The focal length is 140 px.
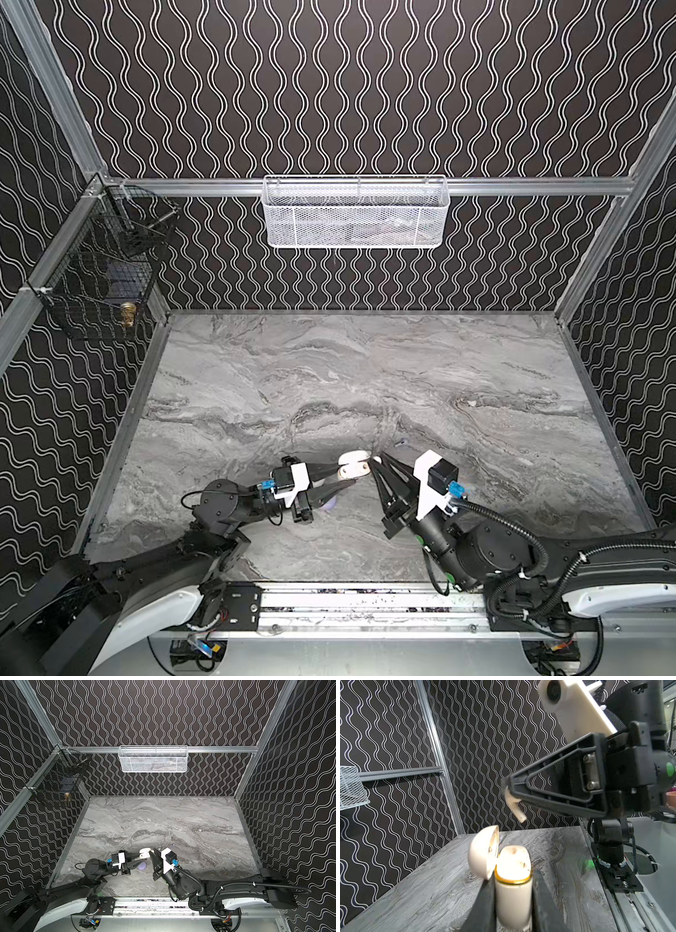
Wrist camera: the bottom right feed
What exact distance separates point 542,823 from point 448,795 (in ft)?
1.96

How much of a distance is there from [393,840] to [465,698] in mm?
700

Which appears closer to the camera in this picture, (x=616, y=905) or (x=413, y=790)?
(x=616, y=905)

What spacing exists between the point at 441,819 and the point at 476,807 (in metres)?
0.21

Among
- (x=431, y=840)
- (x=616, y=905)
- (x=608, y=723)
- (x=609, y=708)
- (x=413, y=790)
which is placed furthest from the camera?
(x=431, y=840)

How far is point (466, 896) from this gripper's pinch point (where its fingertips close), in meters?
0.41

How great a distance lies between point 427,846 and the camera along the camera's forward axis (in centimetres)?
75.9

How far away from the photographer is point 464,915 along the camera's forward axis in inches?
15.00

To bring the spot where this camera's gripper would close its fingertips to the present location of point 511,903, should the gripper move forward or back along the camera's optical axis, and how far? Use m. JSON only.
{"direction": "back", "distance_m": 0.022}

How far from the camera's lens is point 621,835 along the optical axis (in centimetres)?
33.4

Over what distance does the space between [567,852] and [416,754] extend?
83.3cm

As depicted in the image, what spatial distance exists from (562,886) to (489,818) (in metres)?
0.57

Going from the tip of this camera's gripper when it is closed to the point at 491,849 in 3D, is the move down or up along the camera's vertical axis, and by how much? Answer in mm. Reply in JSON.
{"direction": "up", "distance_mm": 22}

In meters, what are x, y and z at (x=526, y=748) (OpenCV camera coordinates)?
(0.095, -0.265, 0.669)

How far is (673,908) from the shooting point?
0.895 feet

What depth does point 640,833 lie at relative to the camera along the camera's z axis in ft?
1.63

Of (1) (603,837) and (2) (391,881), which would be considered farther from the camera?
(2) (391,881)

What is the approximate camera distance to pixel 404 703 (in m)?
0.71

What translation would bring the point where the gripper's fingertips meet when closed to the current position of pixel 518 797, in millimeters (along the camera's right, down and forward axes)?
(3, -52, 11)

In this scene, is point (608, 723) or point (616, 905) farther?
point (616, 905)

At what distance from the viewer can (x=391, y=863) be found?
0.61 meters

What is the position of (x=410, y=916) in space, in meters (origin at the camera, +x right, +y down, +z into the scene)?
(-0.265, 0.284, 0.422)

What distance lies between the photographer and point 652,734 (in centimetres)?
14.7

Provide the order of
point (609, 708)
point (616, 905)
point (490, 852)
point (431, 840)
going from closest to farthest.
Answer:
1. point (490, 852)
2. point (609, 708)
3. point (616, 905)
4. point (431, 840)

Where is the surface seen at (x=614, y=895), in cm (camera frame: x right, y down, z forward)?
(25.1, 19.6, 32.8)

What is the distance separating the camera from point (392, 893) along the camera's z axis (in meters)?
0.54

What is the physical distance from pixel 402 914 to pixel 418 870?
22.2 centimetres
